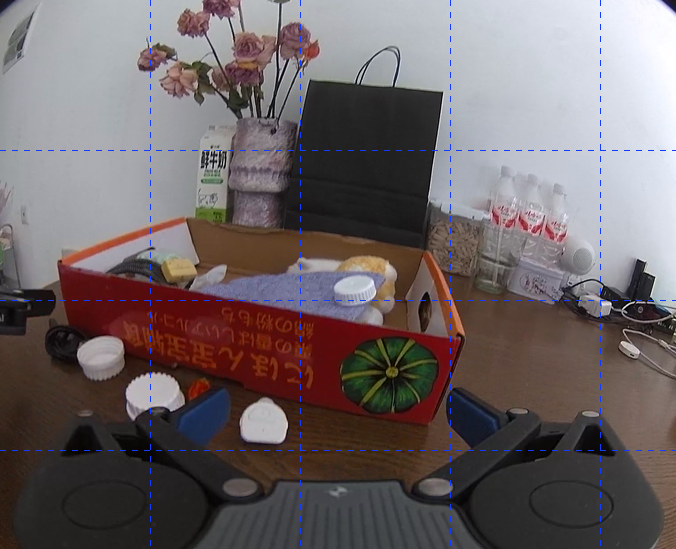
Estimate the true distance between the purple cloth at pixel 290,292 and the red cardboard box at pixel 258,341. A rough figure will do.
0.06 m.
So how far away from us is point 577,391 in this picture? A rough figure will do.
0.26 m.
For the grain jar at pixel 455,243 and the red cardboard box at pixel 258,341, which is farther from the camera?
The grain jar.
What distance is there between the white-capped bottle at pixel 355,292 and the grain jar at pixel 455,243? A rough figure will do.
0.41 m.
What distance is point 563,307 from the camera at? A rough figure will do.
0.51 m.
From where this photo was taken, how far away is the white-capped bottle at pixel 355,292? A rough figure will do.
0.23 m.
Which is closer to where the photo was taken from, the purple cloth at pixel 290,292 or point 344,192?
The purple cloth at pixel 290,292.
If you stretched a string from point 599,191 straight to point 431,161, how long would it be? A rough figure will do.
0.43 m.
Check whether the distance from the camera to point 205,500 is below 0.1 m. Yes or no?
Yes.
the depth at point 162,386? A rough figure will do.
0.18 m.
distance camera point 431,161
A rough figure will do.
0.53 m.
